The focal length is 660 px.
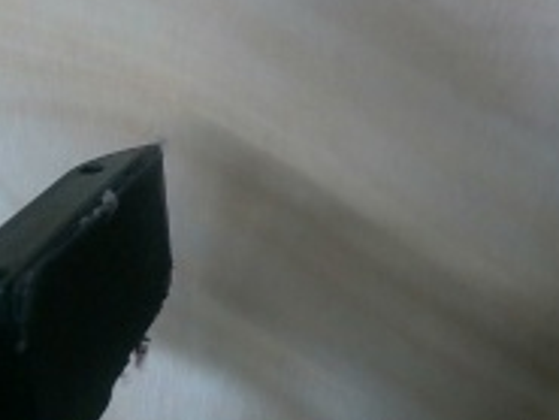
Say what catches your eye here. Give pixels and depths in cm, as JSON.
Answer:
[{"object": "tabletop", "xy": [445, 34], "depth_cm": 11.2}]

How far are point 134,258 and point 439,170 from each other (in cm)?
5.4

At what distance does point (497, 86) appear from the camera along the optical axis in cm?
11.1

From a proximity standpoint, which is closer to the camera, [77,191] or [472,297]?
[77,191]

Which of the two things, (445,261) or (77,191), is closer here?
(77,191)

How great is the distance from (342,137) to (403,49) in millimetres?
19

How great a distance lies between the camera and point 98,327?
80mm

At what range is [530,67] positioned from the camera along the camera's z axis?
0.363 ft

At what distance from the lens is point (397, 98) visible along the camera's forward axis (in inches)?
4.45

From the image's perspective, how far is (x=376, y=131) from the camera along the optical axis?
0.372ft

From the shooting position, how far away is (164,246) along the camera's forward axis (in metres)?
0.116

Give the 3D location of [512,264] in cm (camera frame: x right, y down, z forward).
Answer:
(4.1, 1.0, 11.1)

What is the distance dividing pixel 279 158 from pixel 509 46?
4.5cm

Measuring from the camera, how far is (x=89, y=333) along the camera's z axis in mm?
78

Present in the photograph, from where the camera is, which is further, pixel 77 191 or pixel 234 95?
pixel 234 95

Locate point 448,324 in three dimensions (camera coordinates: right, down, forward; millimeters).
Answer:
(29, 20, 112)

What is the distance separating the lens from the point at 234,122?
11.6 cm

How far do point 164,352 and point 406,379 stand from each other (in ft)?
0.136
